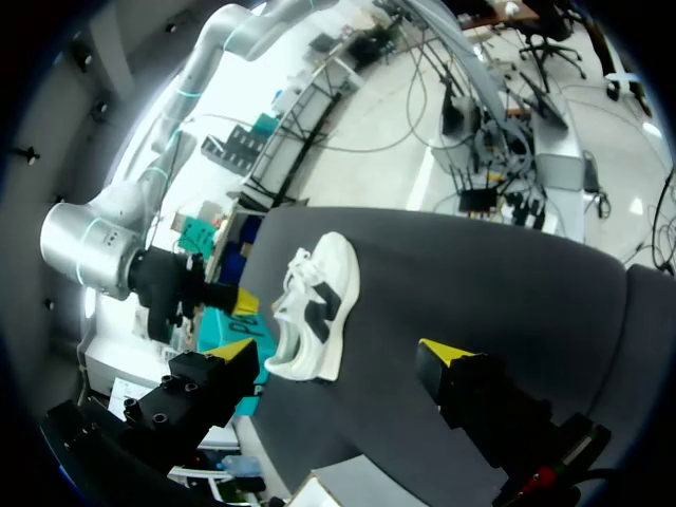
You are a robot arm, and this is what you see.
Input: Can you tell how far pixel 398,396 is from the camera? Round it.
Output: It's roughly 27 centimeters from the lens.
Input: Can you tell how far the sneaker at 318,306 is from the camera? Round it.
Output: It's roughly 36 centimeters from the lens.
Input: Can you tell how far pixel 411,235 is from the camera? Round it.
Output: It's roughly 35 centimeters from the lens.
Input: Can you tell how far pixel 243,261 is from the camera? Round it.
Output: It's roughly 271 centimeters from the lens.
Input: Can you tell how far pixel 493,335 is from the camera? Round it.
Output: It's roughly 21 centimeters from the lens.
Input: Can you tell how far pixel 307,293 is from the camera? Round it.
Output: It's roughly 36 centimeters from the lens.
